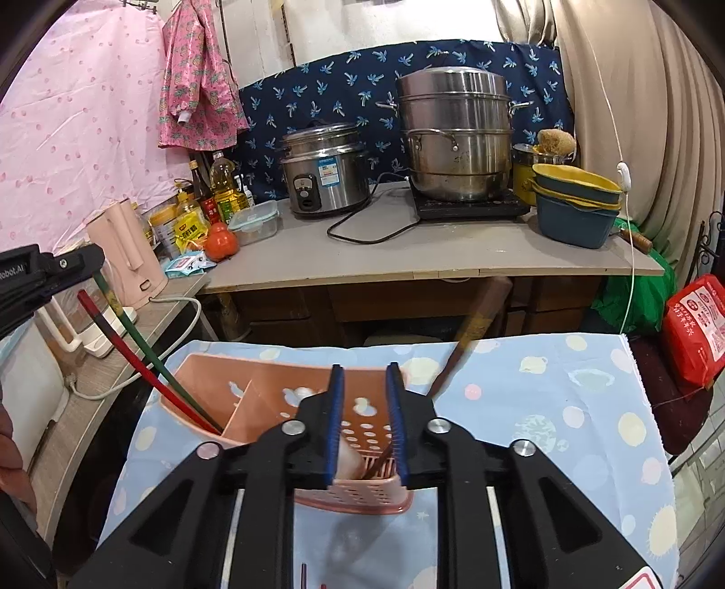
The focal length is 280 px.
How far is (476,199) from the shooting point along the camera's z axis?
0.597 metres

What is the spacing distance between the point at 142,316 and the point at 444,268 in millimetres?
615

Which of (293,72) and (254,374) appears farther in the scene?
(293,72)

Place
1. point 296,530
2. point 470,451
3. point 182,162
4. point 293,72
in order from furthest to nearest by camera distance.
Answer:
point 182,162 > point 293,72 > point 296,530 > point 470,451

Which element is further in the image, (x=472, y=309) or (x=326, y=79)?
(x=326, y=79)

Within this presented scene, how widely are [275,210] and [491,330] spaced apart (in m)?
0.683

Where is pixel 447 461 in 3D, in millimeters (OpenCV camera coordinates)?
(22, 41, 62)

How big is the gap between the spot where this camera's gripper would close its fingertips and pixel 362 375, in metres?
0.045

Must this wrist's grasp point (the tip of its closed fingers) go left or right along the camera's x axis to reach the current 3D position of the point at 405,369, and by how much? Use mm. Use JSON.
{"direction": "right", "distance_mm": 50}

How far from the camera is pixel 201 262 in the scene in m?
0.624

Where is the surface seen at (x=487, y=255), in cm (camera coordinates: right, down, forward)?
(23.1, -9.3, 48.7)

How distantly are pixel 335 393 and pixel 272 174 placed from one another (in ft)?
3.726

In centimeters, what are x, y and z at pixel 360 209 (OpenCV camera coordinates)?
(-1.2, -27.8, 78.5)

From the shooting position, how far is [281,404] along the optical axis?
219 millimetres

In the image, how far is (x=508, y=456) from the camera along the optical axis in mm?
64

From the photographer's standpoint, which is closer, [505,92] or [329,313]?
[505,92]

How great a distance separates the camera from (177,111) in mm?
611

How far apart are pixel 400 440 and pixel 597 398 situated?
0.326m

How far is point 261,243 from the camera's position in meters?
0.709

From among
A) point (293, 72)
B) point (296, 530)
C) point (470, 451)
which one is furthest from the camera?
point (293, 72)

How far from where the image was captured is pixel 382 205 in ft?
2.622

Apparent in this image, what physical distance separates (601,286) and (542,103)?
60.6 cm

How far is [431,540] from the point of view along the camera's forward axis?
17.5 cm

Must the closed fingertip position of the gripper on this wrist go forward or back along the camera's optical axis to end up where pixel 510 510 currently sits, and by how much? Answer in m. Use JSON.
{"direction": "back", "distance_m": 0.077}

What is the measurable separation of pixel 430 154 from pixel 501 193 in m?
0.215

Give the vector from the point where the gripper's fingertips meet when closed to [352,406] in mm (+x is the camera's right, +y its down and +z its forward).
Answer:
(-10, 39, 69)

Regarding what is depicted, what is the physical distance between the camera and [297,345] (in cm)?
80.9
